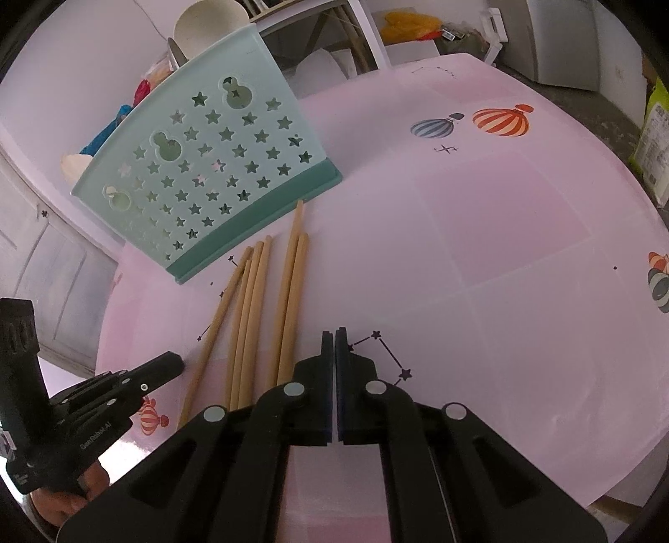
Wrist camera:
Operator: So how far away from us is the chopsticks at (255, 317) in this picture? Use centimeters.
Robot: About 16.0 cm
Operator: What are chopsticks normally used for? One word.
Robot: Eating
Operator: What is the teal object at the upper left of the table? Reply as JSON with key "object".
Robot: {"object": "plastic basket"}
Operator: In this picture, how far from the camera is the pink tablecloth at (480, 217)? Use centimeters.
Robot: About 13.5 cm
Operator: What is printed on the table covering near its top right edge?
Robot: Striped hot air balloons
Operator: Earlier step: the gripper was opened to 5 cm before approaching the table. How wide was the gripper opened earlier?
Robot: The gripper was opened to 5 cm.
